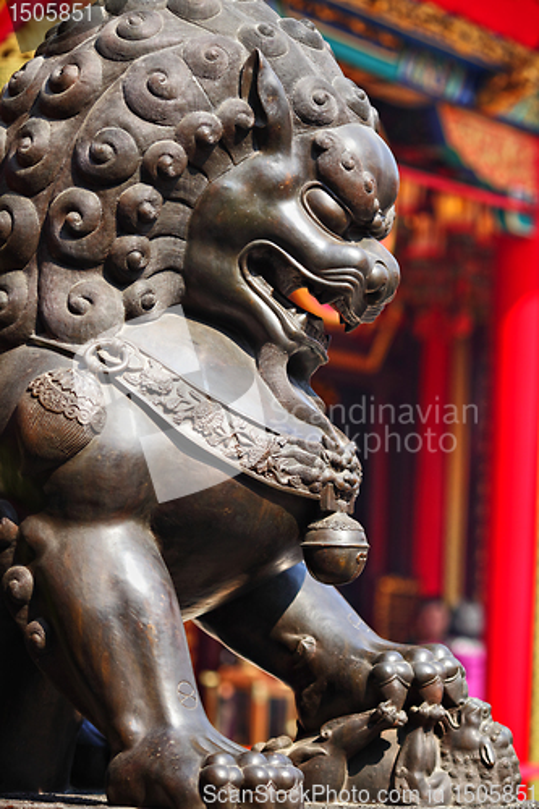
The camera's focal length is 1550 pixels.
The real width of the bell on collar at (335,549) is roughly twelve centimetres.
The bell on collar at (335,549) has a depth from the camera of two hundred eighty-one centimetres.
